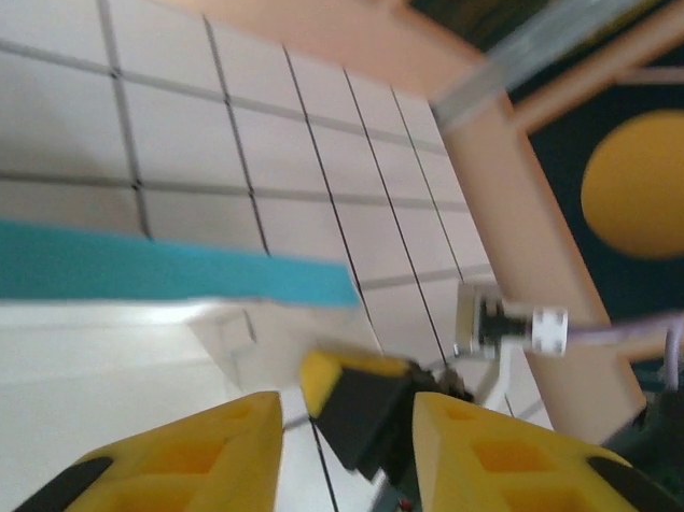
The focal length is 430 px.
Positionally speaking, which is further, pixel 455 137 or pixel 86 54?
pixel 455 137

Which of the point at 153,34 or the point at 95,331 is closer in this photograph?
the point at 95,331

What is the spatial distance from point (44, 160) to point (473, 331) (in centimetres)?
28.8

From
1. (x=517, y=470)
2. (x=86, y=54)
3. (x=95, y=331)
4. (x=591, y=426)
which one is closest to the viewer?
(x=517, y=470)

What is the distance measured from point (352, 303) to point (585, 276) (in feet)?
1.590

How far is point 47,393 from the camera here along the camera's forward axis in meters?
0.234

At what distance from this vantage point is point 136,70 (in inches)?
13.85

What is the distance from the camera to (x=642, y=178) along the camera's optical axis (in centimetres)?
54.5

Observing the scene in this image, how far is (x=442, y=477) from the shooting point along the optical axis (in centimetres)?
7.1

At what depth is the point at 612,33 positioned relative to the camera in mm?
563

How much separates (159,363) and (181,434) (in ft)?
0.758

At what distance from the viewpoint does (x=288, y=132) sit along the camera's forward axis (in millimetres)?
449

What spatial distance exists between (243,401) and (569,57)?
69.0 centimetres

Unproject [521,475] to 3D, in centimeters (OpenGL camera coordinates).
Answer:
(2.5, -3.1, -5.9)

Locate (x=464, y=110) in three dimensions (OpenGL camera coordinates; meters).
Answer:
(0.200, 0.238, -0.693)

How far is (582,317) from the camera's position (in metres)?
0.592

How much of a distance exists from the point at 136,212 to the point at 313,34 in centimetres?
31.5

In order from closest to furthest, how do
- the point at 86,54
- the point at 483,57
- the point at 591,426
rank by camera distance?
the point at 86,54 → the point at 591,426 → the point at 483,57

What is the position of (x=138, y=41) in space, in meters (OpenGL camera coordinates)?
(-0.175, 0.185, -0.363)

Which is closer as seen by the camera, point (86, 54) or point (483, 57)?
point (86, 54)

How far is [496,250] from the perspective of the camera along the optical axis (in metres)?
0.664

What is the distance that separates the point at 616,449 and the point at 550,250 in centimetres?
48.4

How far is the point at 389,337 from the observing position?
0.436 metres
